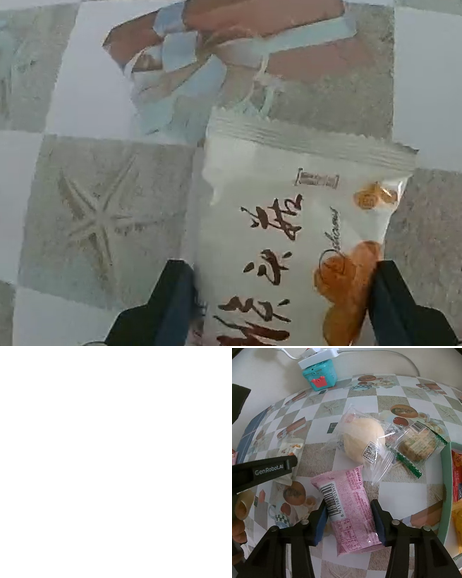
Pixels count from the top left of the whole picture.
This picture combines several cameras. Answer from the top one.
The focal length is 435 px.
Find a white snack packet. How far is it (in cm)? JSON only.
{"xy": [293, 262], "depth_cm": 11.6}
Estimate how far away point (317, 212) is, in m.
0.120
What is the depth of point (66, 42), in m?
0.165
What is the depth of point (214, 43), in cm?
15.7
